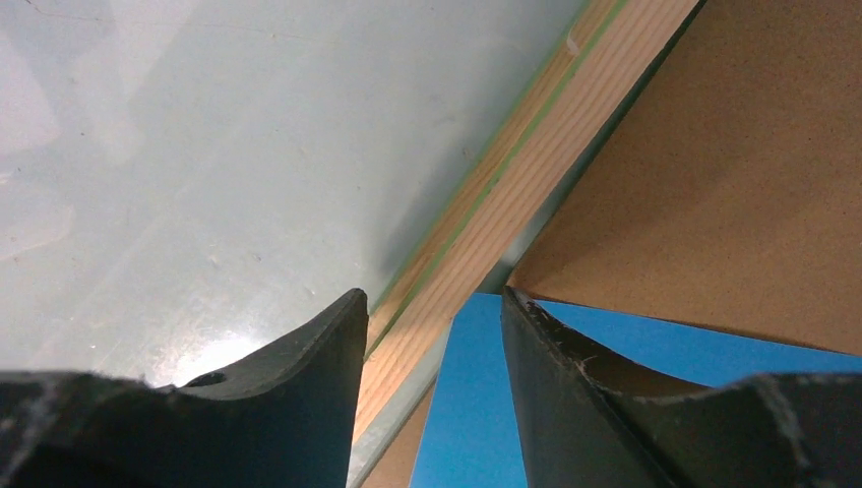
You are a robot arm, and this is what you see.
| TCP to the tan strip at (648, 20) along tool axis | 3 centimeters. |
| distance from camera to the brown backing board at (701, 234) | 15 centimeters. |
